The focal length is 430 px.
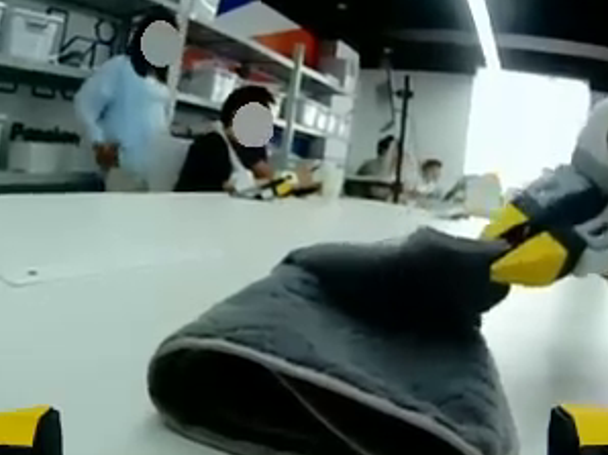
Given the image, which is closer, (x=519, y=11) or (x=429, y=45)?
(x=519, y=11)

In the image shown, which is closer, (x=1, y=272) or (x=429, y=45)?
(x=1, y=272)

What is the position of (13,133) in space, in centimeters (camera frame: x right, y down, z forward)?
(-181.3, -58.3, 221.5)

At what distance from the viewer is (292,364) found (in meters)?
0.162

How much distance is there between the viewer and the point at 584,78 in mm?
4855

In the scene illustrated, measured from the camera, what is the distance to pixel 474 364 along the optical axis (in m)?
0.207

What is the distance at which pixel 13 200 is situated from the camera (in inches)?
29.77

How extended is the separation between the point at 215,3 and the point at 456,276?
10.379 ft

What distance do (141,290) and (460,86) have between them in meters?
6.312

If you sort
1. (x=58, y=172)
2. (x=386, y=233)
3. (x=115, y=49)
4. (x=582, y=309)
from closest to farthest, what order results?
1. (x=582, y=309)
2. (x=386, y=233)
3. (x=58, y=172)
4. (x=115, y=49)

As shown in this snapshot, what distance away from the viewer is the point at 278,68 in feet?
13.034

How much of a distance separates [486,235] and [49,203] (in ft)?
2.800

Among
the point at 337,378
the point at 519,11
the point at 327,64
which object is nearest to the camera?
the point at 337,378

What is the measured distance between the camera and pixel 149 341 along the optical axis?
27.8cm

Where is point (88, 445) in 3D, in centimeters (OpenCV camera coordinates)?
(-9.5, 9.7, 15.7)

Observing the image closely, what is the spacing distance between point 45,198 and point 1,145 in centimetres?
186.1

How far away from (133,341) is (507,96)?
6.325 metres

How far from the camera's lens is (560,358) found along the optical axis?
0.320 m

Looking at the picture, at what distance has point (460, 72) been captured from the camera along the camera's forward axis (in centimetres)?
578.5

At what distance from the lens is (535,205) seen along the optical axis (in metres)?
0.254

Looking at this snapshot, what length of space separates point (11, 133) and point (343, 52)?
4.393m

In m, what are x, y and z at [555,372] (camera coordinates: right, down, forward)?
(0.201, 0.116, 0.289)

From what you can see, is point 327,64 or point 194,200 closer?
point 194,200
